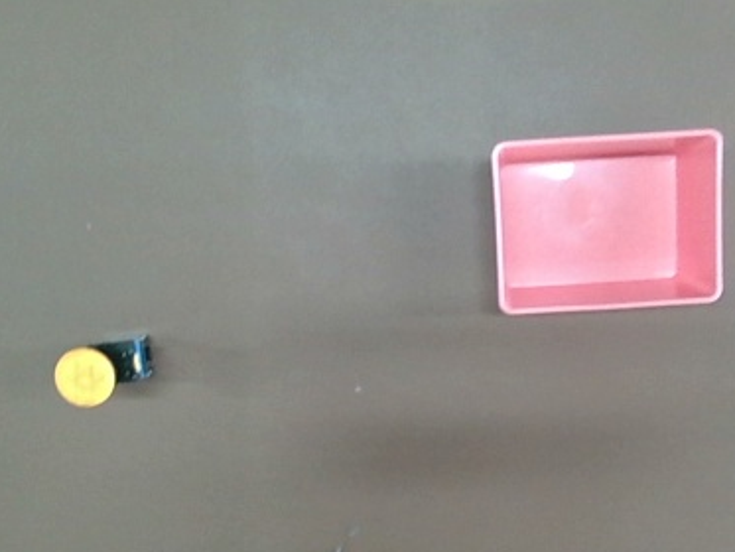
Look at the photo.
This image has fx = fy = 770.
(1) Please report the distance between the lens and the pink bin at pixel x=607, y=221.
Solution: 54.7 cm
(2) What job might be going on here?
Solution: Possibly putting the small object in the bin.
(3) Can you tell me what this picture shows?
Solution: A pink rectangular bin sits on a plain grey-brown surface, with a small dark object topped by a round yellow disc off to the left.
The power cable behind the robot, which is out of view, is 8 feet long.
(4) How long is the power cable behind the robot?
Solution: The power cable is 8 feet long.
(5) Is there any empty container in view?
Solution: Yes, there is an empty container in view.
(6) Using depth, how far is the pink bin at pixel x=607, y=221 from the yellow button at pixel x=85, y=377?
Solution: 37.5 cm
